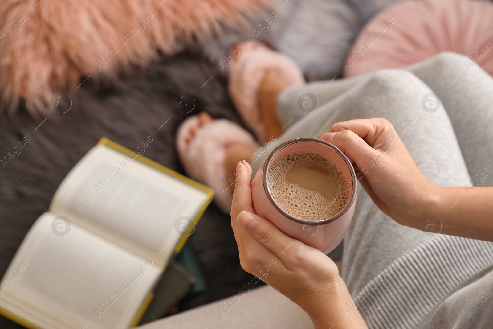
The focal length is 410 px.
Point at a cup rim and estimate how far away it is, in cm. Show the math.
Location: (282, 210)
Opposite edges: (265, 162), (353, 201)
Apparent size = sqrt((353 - 265)^2 + (201 - 162)^2) = 96 px
True size ≈ 8.4 cm
Distance from the camera = focal length * true size / apparent size = 410 * 8.4 / 96 = 35.9 cm
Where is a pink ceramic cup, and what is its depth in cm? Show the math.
Location: (295, 225)
Opposite edges: (284, 143), (328, 252)
Apparent size = sqrt((328 - 284)^2 + (252 - 143)^2) = 118 px
True size ≈ 10.6 cm
Distance from the camera = focal length * true size / apparent size = 410 * 10.6 / 118 = 36.8 cm
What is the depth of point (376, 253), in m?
0.50
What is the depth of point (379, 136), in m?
0.42
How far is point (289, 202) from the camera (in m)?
0.39
